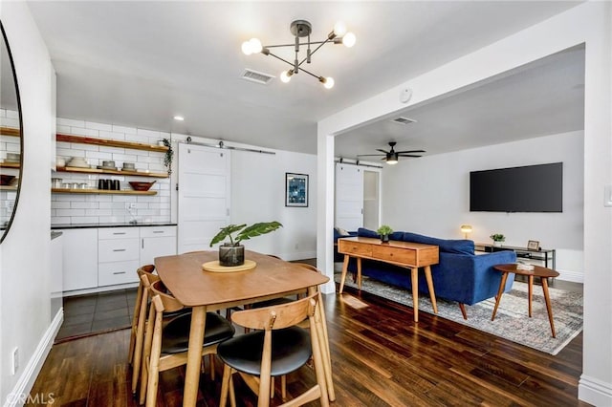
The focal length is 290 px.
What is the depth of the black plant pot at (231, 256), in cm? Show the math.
Endpoints: (218, 254), (244, 254)
Real size ≈ 19.2 cm
Size in pixels = 244 - 218 = 26 px
Depth = focal length * real size / size in pixels = 290 * 19.2 / 26 = 214.2 cm
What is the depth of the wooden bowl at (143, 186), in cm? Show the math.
Endpoints: (128, 183), (155, 183)
Real size ≈ 42.3 cm
Size in pixels = 155 - 128 = 27 px
Depth = focal length * real size / size in pixels = 290 * 42.3 / 27 = 454.3 cm
